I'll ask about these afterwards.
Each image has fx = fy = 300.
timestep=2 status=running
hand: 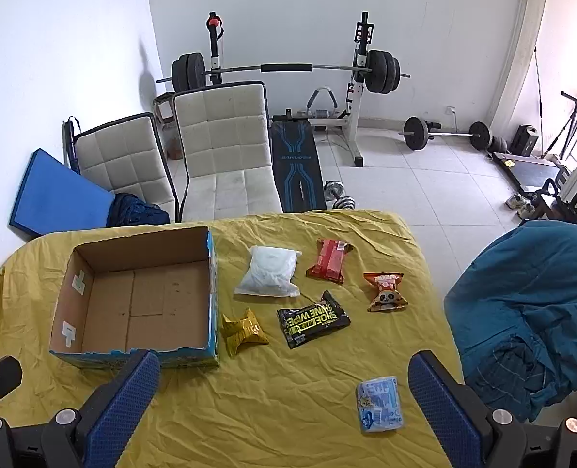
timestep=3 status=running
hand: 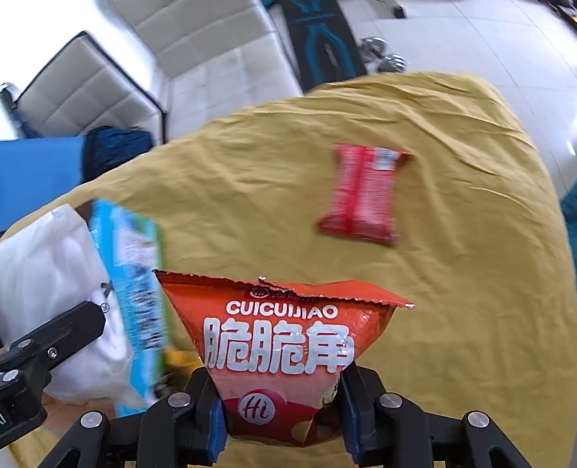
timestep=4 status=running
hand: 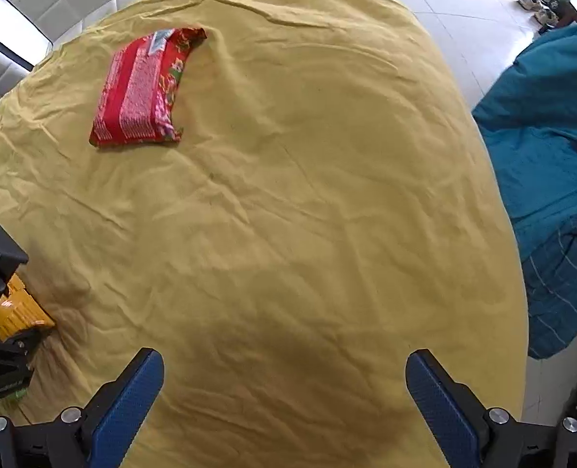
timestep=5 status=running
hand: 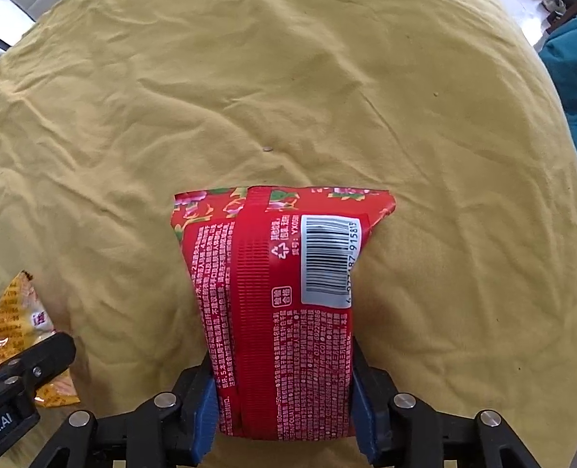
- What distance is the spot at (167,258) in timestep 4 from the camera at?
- ~0.6 ft
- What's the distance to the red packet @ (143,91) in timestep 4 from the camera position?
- ~0.6 ft
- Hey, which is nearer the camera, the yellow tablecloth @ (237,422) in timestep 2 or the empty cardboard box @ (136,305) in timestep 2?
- the yellow tablecloth
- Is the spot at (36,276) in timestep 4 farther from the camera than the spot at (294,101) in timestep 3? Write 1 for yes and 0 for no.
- 0
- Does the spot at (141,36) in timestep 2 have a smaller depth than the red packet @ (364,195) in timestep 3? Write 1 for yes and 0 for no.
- 0
